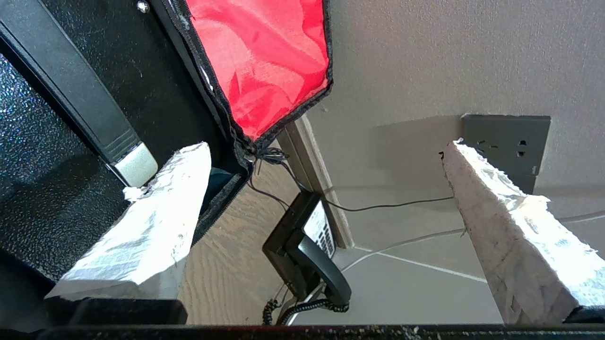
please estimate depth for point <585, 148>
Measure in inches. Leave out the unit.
13.9
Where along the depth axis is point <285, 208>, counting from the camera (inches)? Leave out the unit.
25.0
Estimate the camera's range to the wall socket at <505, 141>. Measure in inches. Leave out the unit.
15.7
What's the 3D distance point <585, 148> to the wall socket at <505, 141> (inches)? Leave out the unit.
3.2
